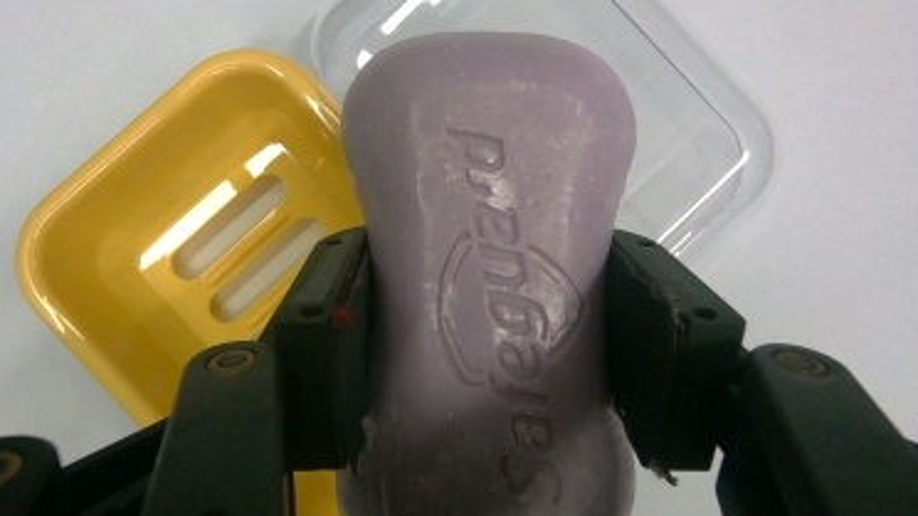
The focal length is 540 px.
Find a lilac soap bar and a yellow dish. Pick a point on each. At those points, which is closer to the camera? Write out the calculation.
Lilac soap bar: pixel (489, 114), depth ≈ 7.0 cm
Yellow dish: pixel (171, 235), depth ≈ 15.9 cm
Compare the depths: 7.0 < 15.9
Answer: lilac soap bar
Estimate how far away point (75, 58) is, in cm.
17.2
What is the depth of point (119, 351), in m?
0.139
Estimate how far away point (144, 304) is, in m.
0.155
